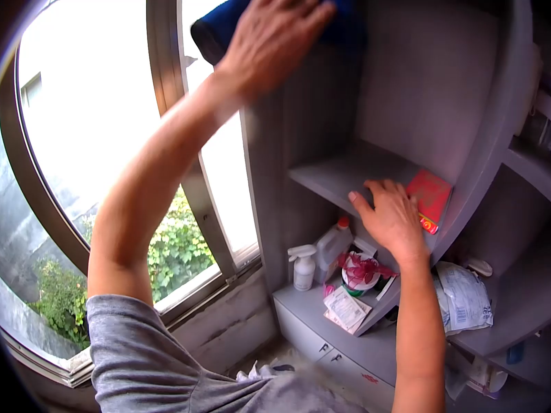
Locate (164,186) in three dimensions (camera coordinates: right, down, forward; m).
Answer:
(-0.108, -0.019, 0.185)

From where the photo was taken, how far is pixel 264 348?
1078 millimetres

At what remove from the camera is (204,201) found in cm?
38.3

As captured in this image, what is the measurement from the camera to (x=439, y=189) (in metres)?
0.34

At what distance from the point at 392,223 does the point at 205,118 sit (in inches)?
9.98

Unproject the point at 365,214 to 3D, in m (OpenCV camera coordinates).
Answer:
(0.130, 0.012, 0.286)

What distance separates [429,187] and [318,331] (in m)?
0.55

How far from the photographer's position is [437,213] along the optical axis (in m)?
0.29

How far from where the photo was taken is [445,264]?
0.32m

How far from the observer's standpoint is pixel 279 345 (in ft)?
3.53

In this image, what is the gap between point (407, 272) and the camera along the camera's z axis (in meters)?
0.22

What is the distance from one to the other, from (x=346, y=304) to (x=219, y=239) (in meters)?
0.48

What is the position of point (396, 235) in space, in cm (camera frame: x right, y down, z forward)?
(15.7, 3.9, 24.1)

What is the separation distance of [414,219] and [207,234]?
15.29 inches

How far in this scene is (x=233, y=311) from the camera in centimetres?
65.9

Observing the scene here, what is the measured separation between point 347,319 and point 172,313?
54.1 centimetres

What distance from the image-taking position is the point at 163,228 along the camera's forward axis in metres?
2.24

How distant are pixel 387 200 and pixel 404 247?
0.07 m
